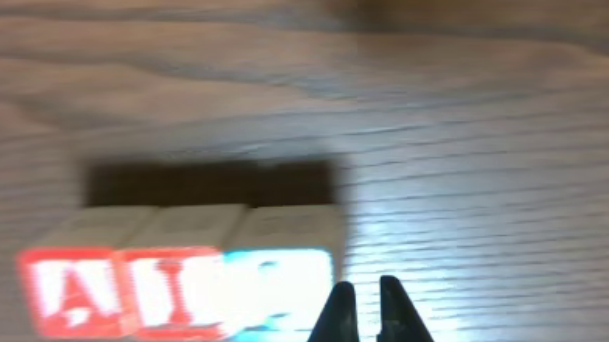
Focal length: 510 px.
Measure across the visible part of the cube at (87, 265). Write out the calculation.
Physical span ≈ 4.2 cm
Endpoints: (87, 209), (87, 338)
Span in pixels = 338 - 209 = 129 px
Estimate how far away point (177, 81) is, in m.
0.16
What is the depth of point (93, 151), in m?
0.17
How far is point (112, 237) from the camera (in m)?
0.15
